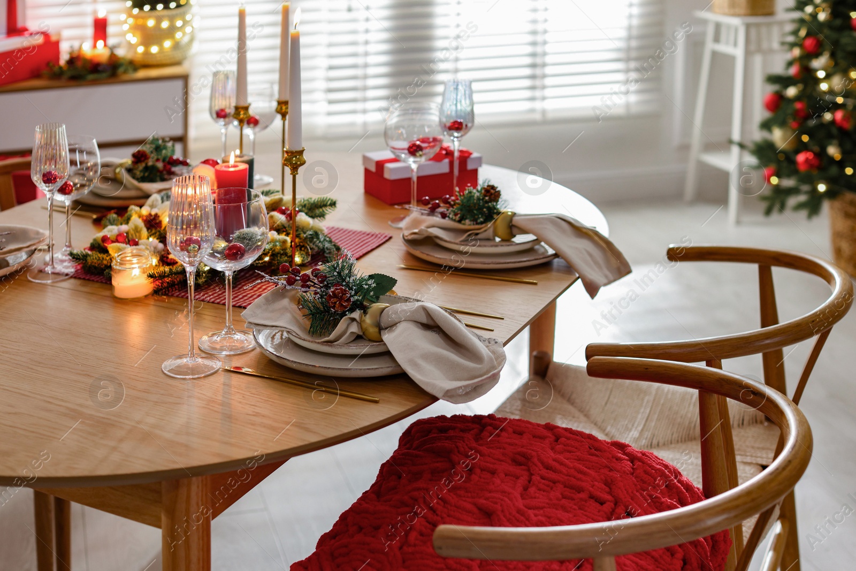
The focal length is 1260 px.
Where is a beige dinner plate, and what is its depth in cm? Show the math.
Position in the image: (477, 258)
Edges: (409, 251), (554, 258)
Apparent size = sqrt((554 - 409)^2 + (258 - 251)^2) = 145 px
Physical size ≈ 20.9 cm
Distance from the camera = focal length * physical size / apparent size = 1260 * 20.9 / 145 = 181.6 cm
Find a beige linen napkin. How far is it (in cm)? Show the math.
Position in the image: (409, 342)
Edges: (254, 303), (501, 370)
Apparent size = sqrt((501 - 254)^2 + (370 - 303)^2) = 256 px
Physical size ≈ 29.7 cm
Distance from the camera = focal length * physical size / apparent size = 1260 * 29.7 / 256 = 146.2 cm
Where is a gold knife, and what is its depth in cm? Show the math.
Position in the image: (306, 385)
Edges: (220, 367), (379, 400)
Apparent size = sqrt((379 - 220)^2 + (400 - 367)^2) = 162 px
Physical size ≈ 18.7 cm
Distance from the camera = focal length * physical size / apparent size = 1260 * 18.7 / 162 = 145.4 cm
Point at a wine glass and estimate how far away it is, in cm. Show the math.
Position in the image: (190, 253)
Edges: (190, 175), (190, 377)
Apparent size = 377 - 175 = 202 px
Physical size ≈ 23.3 cm
Distance from the camera = focal length * physical size / apparent size = 1260 * 23.3 / 202 = 145.3 cm
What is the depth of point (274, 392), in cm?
144.1
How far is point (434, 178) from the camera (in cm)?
216.2
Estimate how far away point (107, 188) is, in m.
2.072
